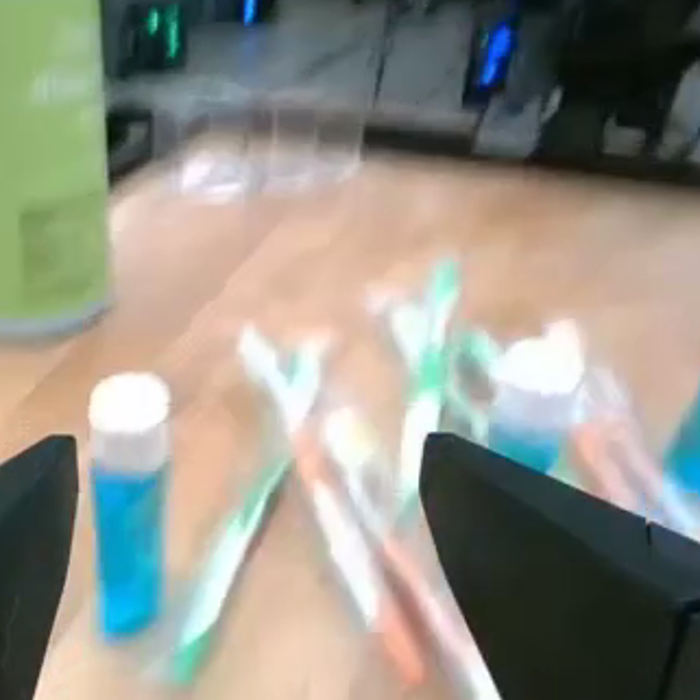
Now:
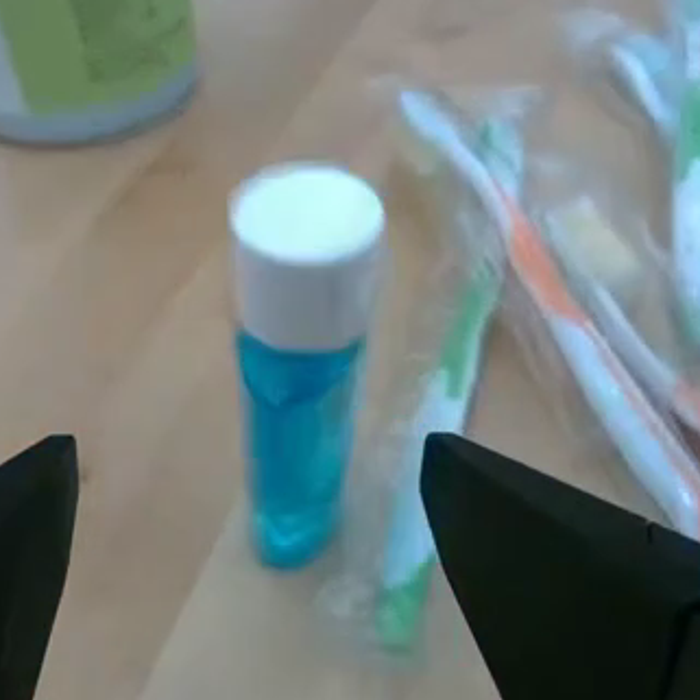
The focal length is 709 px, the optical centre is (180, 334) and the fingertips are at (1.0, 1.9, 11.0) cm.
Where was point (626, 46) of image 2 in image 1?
[400, 313]
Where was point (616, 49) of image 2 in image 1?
[394, 314]
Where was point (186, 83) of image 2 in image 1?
[97, 309]
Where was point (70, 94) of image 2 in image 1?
[14, 308]
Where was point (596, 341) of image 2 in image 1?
[337, 502]
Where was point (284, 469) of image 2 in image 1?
[118, 567]
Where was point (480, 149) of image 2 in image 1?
[289, 373]
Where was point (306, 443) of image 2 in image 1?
[129, 555]
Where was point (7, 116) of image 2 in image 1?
out of view
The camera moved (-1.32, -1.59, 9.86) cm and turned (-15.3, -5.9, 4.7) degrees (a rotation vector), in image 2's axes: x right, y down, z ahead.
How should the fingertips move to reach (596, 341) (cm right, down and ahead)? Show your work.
Same point in image 1: (337, 502)
Lens distortion: small
With the camera's turn undone = (337, 502) rotated by (15.3, 5.9, -4.7) degrees = (417, 295)
Shift in x = 417 − 596 = -179 px
Pixels from centre = 417 − 180 = 237 px
Depth = (focal length × move right − pixels from centre × move ahead) ÷ shift = (709 × (-1.32) − 237 × 9.86) ÷ (-179) = (-935.88 − 2336.82) ÷ (-179) = -3272.7 ÷ (-179) = 18.3 cm
Right of the camera ≈ 10.9 cm
Down from the camera ≈ 0.2 cm
Offset = (right, down, depth) − fingertips = (10.9, 0.2, 18.3) − (1.0, 1.9, 11.0) = (9.9, -1.7, 7.3) cm
Between the fingers? no
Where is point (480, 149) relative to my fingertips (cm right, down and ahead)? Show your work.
Same point in image 1: (289, 373)
Lens distortion: small
With the camera's turn undone = (289, 373) rotated by (15.3, 5.9, -4.7) degrees = (364, 167)
Shift in x = 364 − 480 = -116 px
Pixels from centre = 364 − 180 = 184 px
Depth = (focal length × move right − pixels from centre × move ahead) ÷ shift = (709 × (-1.32) − 184 × 9.86) ÷ (-116) = (-935.88 − 1814.24) ÷ (-116) = -2750.12 ÷ (-116) = 23.7 cm
Right of the camera = (x − centre x) × depth ÷ focal length = (480 − 180) × 23.7 ÷ 709 = 10.0 cm
Down from the camera = (y − centre y) × depth ÷ focal length = (149 − 334) × 23.7 ÷ 709 = -6.2 cm
Offset = (right, down, depth) − fingertips = (10.0, -6.2, 23.7) − (1.0, 1.9, 11.0) = (9.0, -8.1, 12.7) cm
Between the fingers? no
